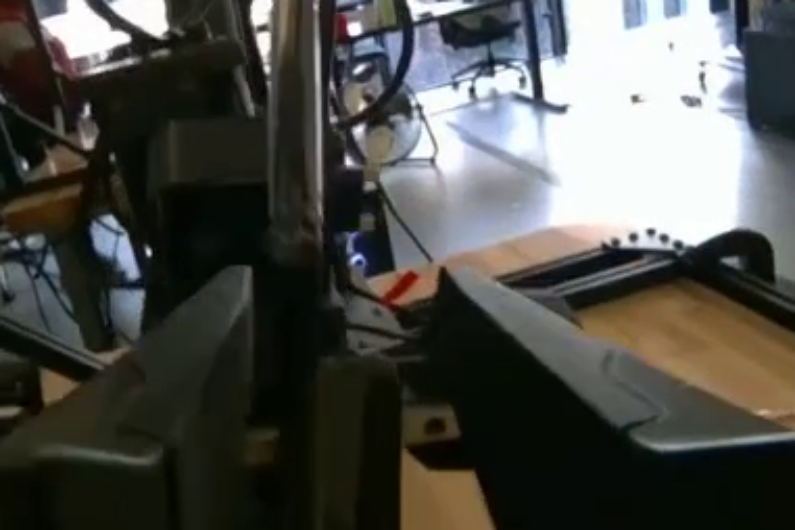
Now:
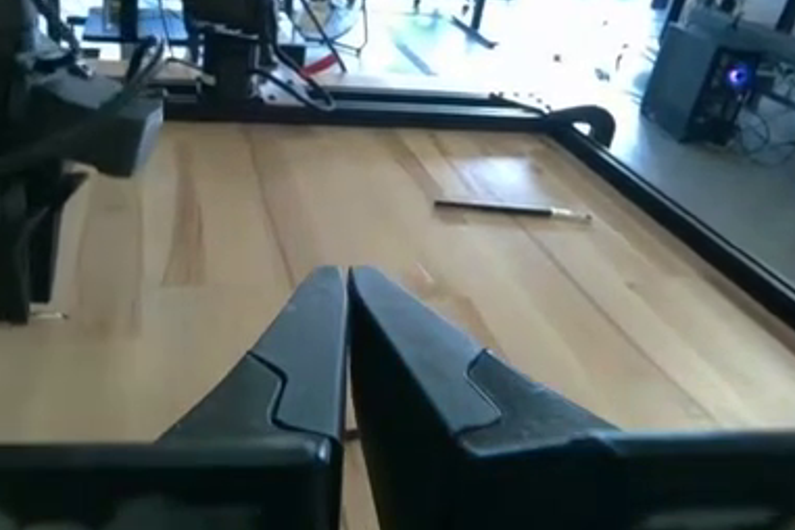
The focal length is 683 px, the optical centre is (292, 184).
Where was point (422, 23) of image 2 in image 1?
[485, 110]
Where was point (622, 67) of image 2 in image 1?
[709, 86]
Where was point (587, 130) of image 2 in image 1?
[739, 263]
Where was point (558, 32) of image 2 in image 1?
[626, 72]
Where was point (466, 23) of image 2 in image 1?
[528, 95]
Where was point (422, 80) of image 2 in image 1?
[520, 249]
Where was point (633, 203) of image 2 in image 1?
out of view
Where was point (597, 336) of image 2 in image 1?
out of view
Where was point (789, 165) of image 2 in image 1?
out of view
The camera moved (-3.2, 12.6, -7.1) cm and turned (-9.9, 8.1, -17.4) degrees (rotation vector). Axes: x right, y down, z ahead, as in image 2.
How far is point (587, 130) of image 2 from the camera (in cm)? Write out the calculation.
In image 1: (739, 263)
Lens distortion: small
Corrected for the turn = (739, 263) rotated by (9.9, -8.1, 17.4) degrees = (584, 249)
Parallax in y = 249 - 130 = 119 px
Pixels from centre = 249 - 184 = 65 px
Depth = (focal length × move down - pixels from centre × move ahead) / parallax = (683 × 12.6 - 65 × (-7.1)) / 119 = (8605.8 - (-461.5)) / 119 = 9067.3 / 119 = 76.2 cm
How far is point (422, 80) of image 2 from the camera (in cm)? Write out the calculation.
In image 1: (520, 249)
Lens distortion: small
Corrected for the turn = (520, 249) rotated by (9.9, -8.1, 17.4) degrees = (406, 180)
Parallax in y = 180 - 80 = 100 px
Pixels from centre = 180 - 184 = -4 px
Depth = (focal length × move down - pixels from centre × move ahead) / parallax = (683 × 12.6 - (-4) × (-7.1)) / 100 = (8605.8 - 28.4) / 100 = 8577.4 / 100 = 85.8 cm
